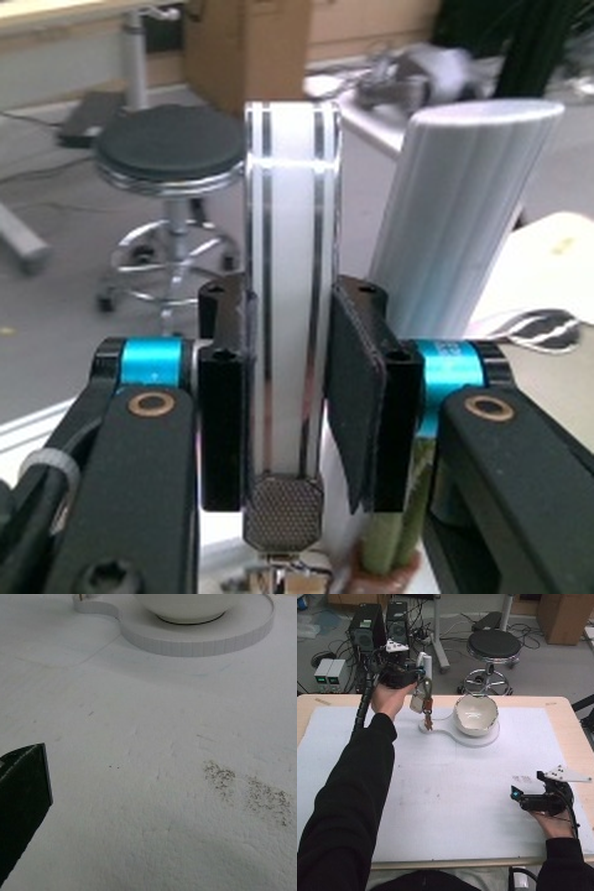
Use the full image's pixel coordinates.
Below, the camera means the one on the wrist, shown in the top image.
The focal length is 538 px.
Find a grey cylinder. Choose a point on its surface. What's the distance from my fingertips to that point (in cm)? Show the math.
Where the fingertips would meet: at (283, 327), depth ~ 11.2 cm
Grey cylinder: at (456, 209), depth ~ 8.0 cm
Forward = object depth - fingertip depth = 8.0 - 11.2 = -3.2 cm
Right of the fingertips ~ 2.3 cm
Down from the fingertips ~ -2.0 cm
Total distance = sqrt(forward**2 + right**2 + down**2) = sqrt((-3.2)**2 + 2.3**2 + (-2.0)**2) = 4.4 cm
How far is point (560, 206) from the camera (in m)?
1.792
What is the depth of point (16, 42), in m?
1.478
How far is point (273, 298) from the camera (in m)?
0.083
